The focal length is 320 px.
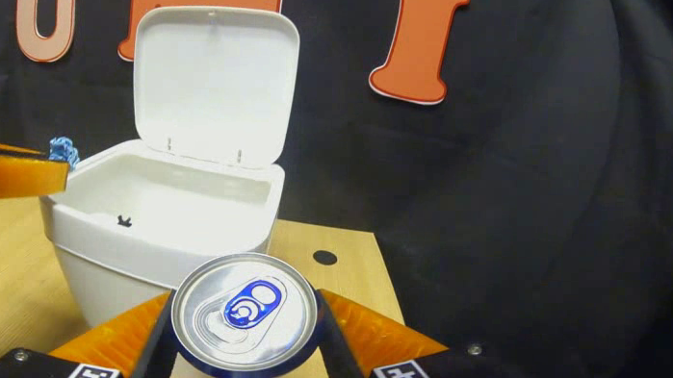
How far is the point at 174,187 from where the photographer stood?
0.329 metres

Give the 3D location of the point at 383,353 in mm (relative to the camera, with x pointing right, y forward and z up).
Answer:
(21, 96, -63)

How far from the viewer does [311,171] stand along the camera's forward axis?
1.907ft

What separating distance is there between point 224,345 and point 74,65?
66.7 centimetres

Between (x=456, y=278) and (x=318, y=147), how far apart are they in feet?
1.635

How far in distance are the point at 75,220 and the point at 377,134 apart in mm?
476

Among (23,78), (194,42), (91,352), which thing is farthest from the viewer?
(23,78)

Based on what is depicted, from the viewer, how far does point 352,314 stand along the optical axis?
125 mm

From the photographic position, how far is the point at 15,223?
32.4cm

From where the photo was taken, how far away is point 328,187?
1.975 feet

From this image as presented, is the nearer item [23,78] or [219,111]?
[219,111]

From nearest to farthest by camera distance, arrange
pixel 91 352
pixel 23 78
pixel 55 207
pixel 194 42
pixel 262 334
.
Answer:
1. pixel 91 352
2. pixel 262 334
3. pixel 55 207
4. pixel 194 42
5. pixel 23 78

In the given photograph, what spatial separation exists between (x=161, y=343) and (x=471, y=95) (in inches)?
22.53

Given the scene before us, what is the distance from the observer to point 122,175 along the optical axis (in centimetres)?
28.9

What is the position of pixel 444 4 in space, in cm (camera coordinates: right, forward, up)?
(20.7, 41.8, 32.7)

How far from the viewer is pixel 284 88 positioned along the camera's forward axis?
0.966 feet

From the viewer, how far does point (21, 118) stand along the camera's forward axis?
42.1 cm

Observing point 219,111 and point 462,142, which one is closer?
point 219,111

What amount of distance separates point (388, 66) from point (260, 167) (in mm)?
299

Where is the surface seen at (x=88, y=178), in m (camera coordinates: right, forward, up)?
(-0.225, 0.226, 0.012)

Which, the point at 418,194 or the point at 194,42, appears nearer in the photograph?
the point at 194,42

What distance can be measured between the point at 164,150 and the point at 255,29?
0.185 m

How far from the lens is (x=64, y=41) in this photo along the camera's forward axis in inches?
15.36
